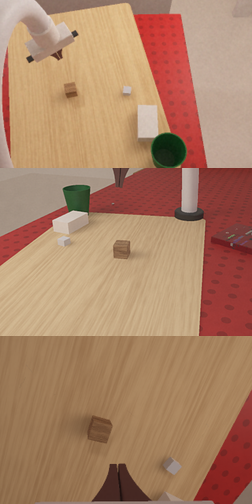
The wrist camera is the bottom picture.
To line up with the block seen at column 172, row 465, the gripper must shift right.
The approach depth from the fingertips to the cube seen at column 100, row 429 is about 13.2 centimetres.
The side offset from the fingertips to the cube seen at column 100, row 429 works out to 2.0 centimetres left.
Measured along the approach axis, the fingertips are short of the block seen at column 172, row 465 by 16.2 centimetres.
